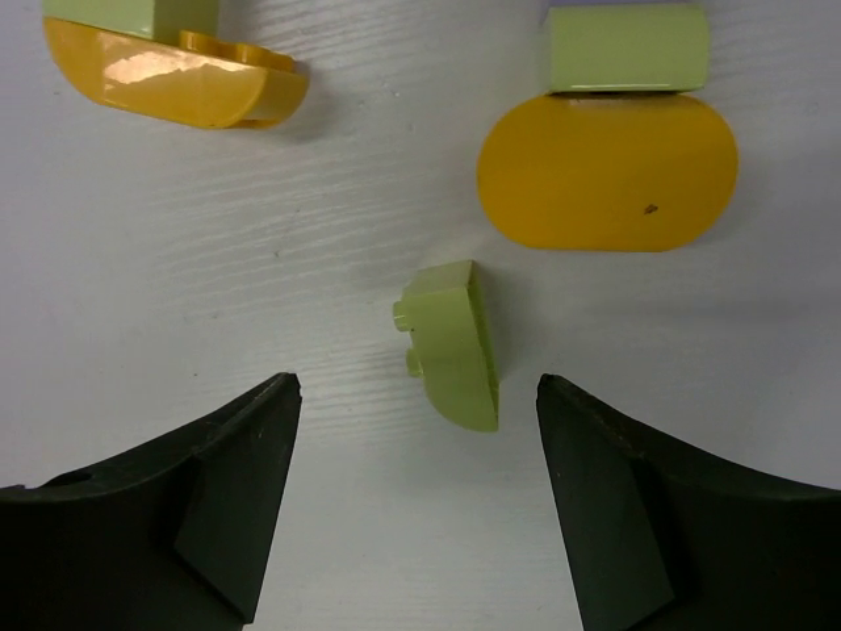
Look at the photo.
**Question:** Is this statement false or true: the yellow-green block at pixel x=627, y=47 is not to the right of the small yellow-green plastic brick at pixel x=454, y=345?
**Answer:** false

**Question:** If this photo were rotated 90 degrees counterclockwise, would the yellow-green block at pixel x=627, y=47 end up nearer the bottom or top?
**Answer:** top

